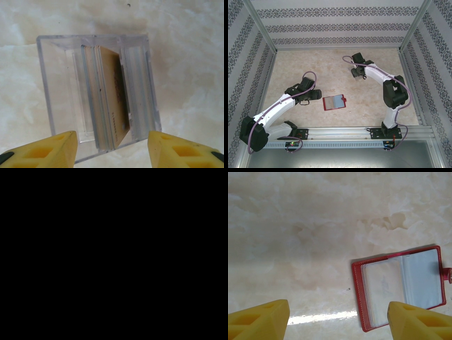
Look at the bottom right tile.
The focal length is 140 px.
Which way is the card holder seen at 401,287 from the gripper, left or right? right
